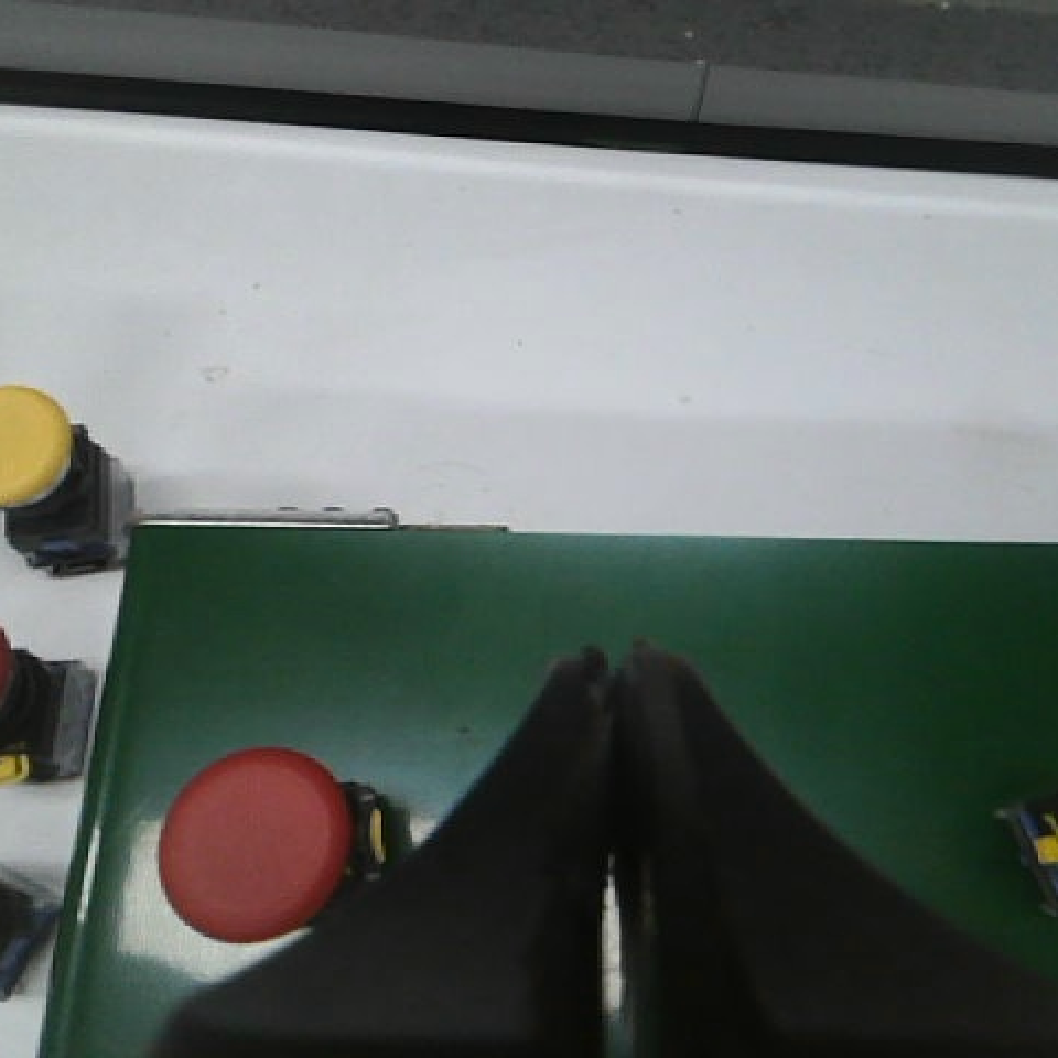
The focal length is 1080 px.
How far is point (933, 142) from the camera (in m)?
0.47
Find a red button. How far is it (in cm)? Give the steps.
Pixel: (254, 843)
Edges: (255, 750), (255, 940)
Apparent size = 940 - 750 = 190 px
Physical size: about 3.9 cm
Distance = focal length * physical size / apparent size = 1080 * 3.9 / 190 = 22.2 cm
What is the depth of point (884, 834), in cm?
29.8
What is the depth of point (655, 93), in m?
0.44
